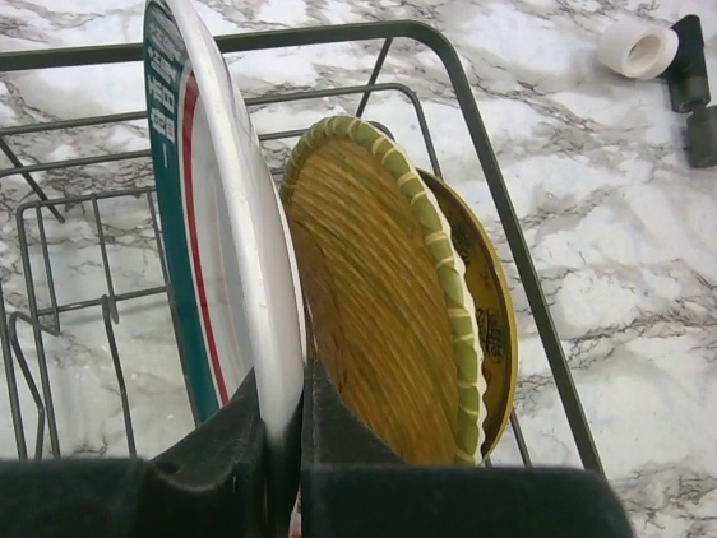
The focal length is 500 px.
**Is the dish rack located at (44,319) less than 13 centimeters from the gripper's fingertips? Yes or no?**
No.

